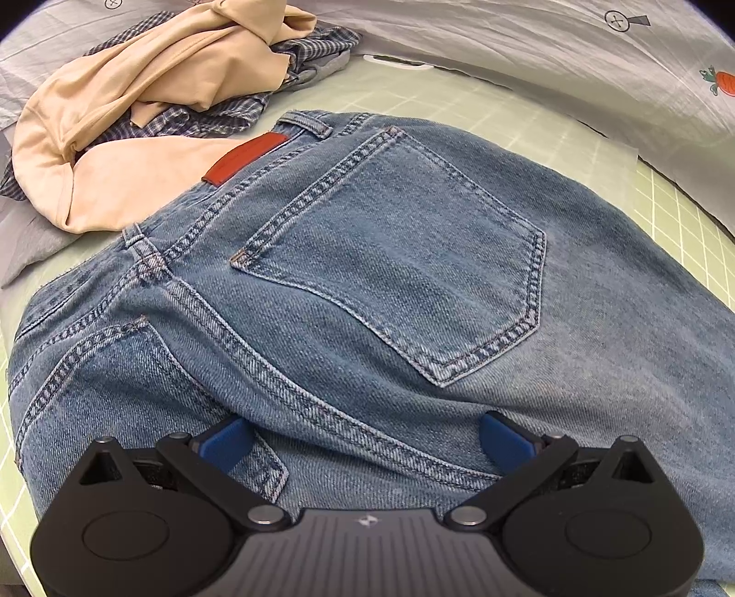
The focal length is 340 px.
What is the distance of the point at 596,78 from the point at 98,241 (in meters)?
0.515

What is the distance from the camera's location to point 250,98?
0.268m

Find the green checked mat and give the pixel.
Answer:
(680, 202)

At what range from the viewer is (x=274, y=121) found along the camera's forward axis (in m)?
0.274

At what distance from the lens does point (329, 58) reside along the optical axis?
0.313 meters

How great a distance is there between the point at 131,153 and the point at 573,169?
39.4 cm

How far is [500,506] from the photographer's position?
0.061 metres

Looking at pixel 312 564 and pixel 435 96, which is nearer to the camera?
pixel 312 564

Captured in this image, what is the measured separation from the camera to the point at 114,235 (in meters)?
0.217

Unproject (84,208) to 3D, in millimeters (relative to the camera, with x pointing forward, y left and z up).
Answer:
(202, 236, 103)

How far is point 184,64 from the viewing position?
21.6 centimetres

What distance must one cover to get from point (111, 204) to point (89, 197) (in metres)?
0.026

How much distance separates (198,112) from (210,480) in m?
0.332

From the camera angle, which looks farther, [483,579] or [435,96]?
[435,96]

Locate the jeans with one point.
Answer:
(391, 285)

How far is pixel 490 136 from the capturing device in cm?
26.1

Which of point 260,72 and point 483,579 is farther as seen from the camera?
point 260,72

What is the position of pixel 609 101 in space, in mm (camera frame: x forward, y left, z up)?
(244, -270, 255)

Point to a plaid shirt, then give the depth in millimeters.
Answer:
(313, 51), 287 millimeters

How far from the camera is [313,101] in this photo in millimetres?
291
